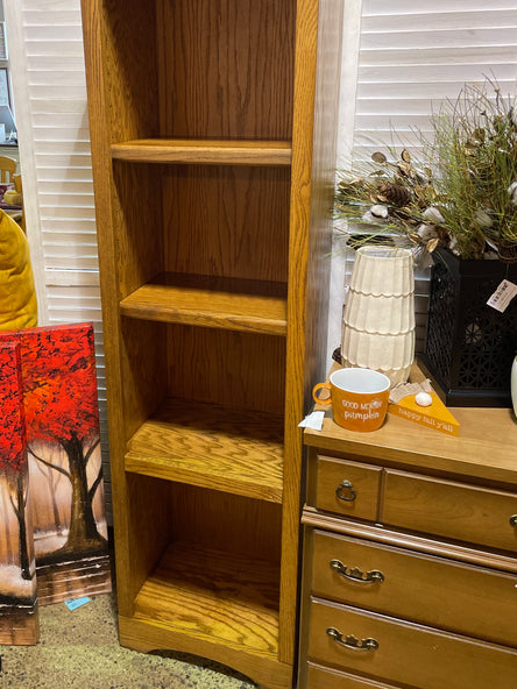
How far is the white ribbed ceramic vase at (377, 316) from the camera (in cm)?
135.8
